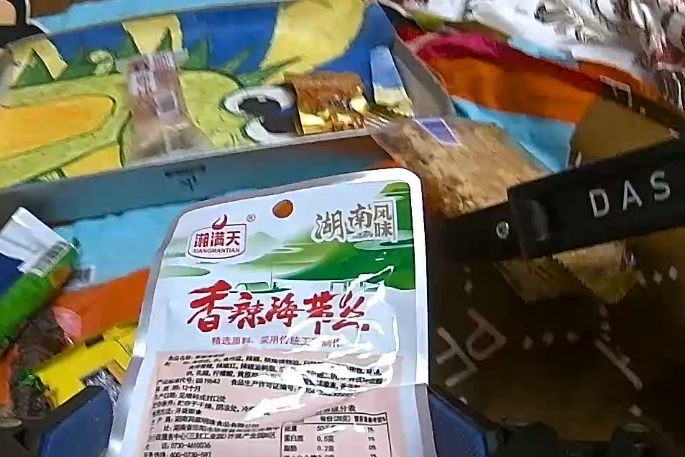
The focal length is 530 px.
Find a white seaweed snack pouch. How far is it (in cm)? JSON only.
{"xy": [273, 406], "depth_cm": 14.0}
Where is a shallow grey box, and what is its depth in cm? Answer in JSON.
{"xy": [201, 176], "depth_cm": 30.8}
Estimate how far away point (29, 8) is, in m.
0.49
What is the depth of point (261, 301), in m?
0.17
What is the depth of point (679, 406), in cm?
15.4
